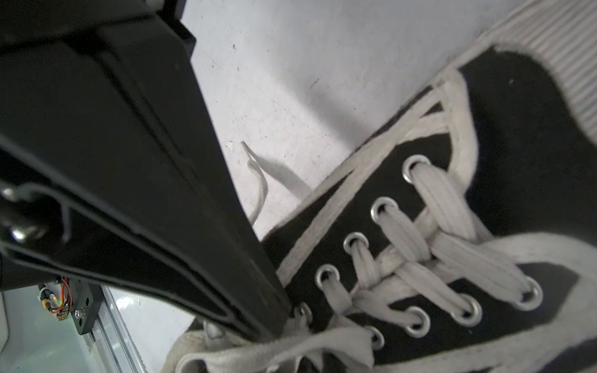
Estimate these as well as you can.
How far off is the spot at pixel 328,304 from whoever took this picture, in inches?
roughly 3.5 in
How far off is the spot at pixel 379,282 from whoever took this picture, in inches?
roughly 3.4 in
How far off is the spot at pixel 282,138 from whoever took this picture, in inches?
roughly 7.0 in
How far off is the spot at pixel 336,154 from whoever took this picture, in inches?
roughly 6.1 in
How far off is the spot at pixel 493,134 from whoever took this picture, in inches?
roughly 3.1 in
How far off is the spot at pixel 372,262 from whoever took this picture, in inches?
roughly 3.4 in
